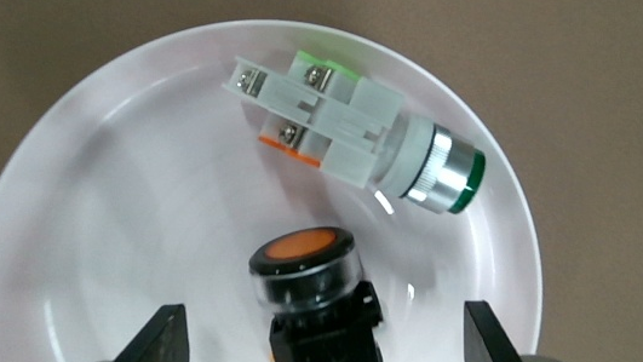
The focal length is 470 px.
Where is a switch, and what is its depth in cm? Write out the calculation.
Pixel: (310, 273)
Edges: (270, 342), (381, 320)
Span in the image = sqrt((381 - 270)^2 + (342 - 320)^2) = 113 px
Real span ≈ 3.5 cm
Distance from the camera = focal length * real span / span in the image = 470 * 3.5 / 113 = 14.6 cm
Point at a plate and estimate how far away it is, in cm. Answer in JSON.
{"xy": [75, 210], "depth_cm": 15.9}
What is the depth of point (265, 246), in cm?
15.8
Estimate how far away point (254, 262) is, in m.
0.147
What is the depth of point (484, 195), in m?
0.163
